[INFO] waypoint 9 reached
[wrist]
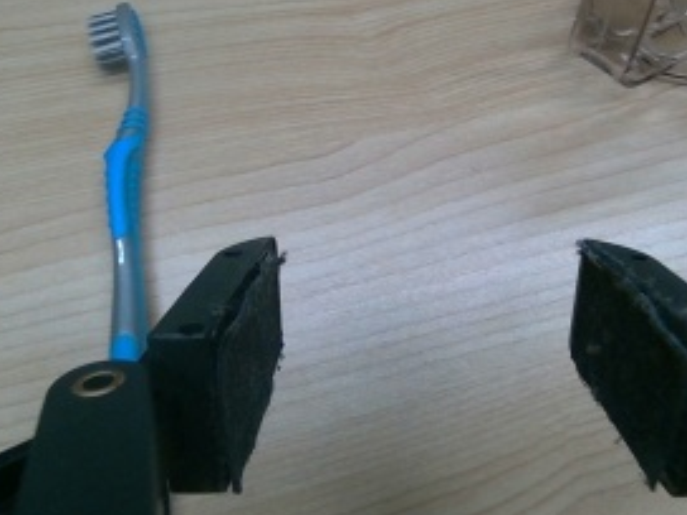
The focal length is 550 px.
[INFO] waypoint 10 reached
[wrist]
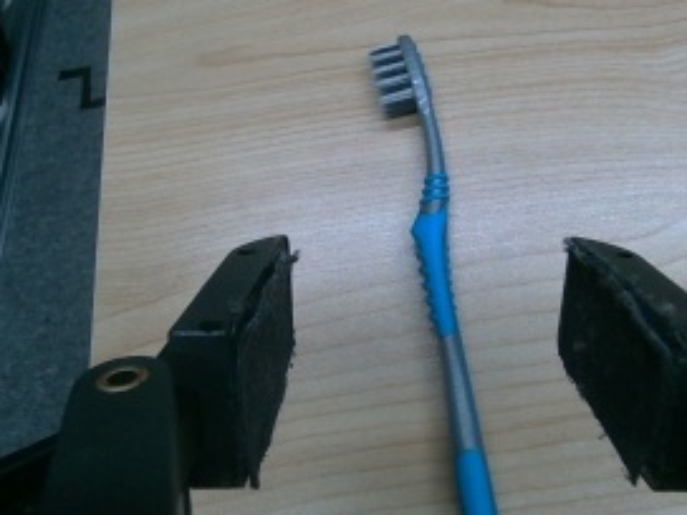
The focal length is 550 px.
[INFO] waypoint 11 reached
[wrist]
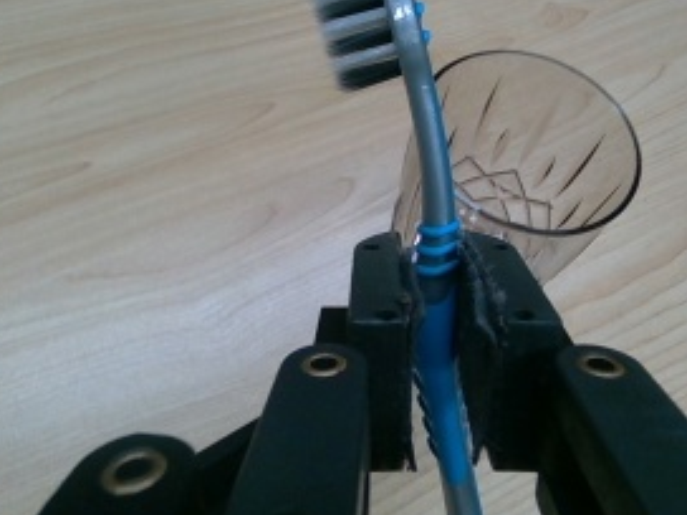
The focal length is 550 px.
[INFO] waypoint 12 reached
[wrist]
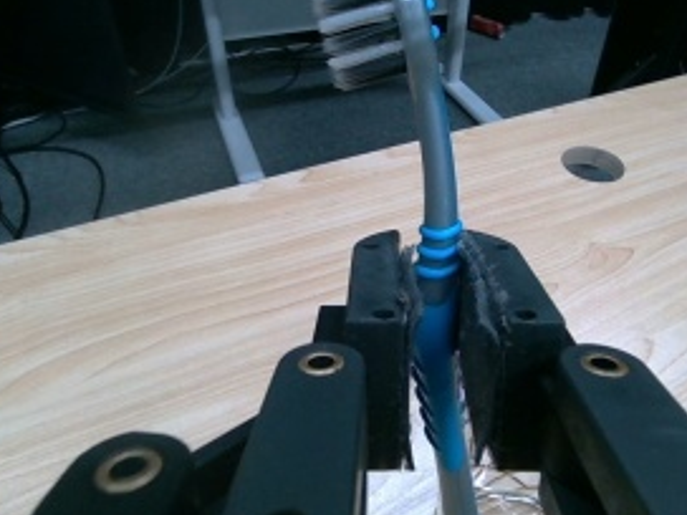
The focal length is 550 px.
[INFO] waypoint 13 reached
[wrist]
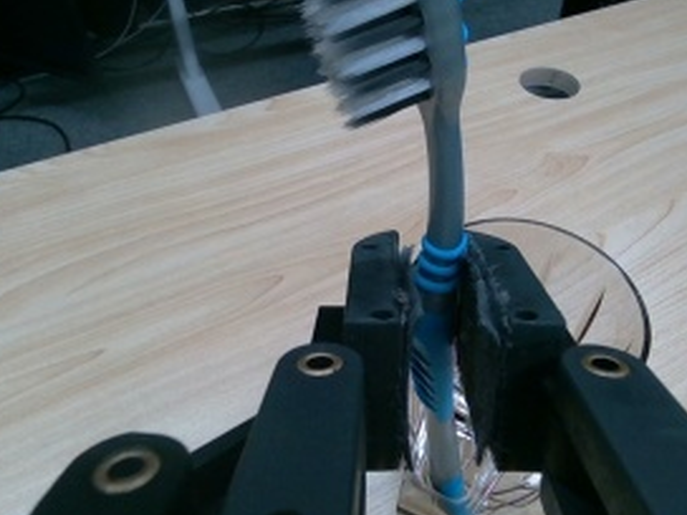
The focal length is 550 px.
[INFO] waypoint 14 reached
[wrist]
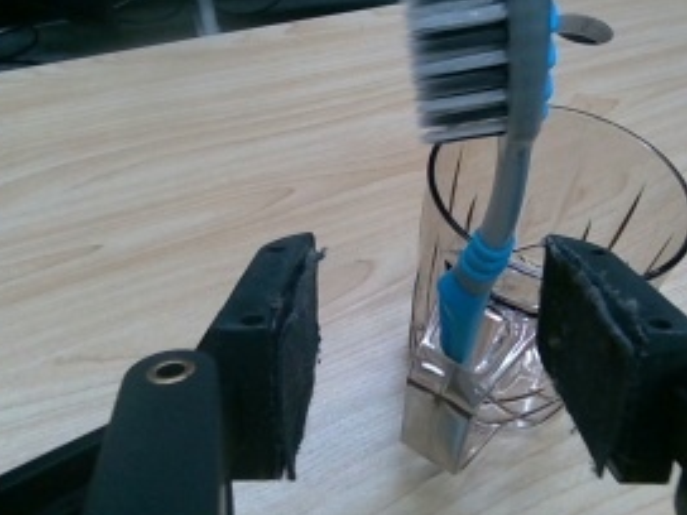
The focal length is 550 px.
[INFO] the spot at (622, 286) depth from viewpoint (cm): 8
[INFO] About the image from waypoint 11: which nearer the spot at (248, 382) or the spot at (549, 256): spot at (549, 256)
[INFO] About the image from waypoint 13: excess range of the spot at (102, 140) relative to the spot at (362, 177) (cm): 116
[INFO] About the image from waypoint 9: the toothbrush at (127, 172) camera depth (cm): 17
